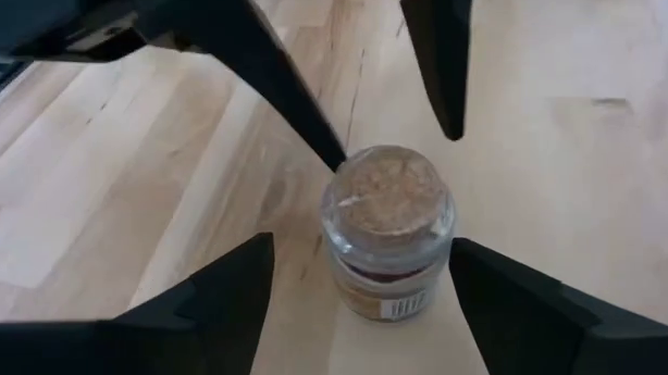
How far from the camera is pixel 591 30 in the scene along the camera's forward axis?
8.84 inches

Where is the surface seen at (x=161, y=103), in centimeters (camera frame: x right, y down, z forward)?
(-11.2, -5.4, 22.7)

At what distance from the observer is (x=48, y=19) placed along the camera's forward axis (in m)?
0.084

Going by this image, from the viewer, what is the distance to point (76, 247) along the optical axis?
6.53 inches

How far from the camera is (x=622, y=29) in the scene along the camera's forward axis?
0.728ft

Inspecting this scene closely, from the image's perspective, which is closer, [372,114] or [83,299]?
[83,299]

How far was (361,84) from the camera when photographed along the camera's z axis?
216 mm

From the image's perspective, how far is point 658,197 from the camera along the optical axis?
150 mm

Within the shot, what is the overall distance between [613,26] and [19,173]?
37.4cm

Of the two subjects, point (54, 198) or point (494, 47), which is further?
point (494, 47)

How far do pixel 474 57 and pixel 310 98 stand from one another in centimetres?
15.6

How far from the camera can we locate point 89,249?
16.5cm

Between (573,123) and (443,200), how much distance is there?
5.15 inches

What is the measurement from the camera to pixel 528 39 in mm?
226

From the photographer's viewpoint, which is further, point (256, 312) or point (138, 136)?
point (138, 136)

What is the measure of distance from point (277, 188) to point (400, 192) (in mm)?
91

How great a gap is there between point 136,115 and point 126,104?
1.7cm

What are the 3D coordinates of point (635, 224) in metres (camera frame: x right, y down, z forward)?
(0.123, 0.015, 0.143)

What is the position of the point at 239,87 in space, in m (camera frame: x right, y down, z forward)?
(-0.061, -0.065, 0.228)

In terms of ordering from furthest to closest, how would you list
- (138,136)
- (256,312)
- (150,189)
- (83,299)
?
(138,136), (150,189), (83,299), (256,312)

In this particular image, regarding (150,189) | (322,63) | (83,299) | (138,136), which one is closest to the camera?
(83,299)

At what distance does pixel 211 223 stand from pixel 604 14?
0.279 m

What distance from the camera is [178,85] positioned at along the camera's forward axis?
23.7 cm
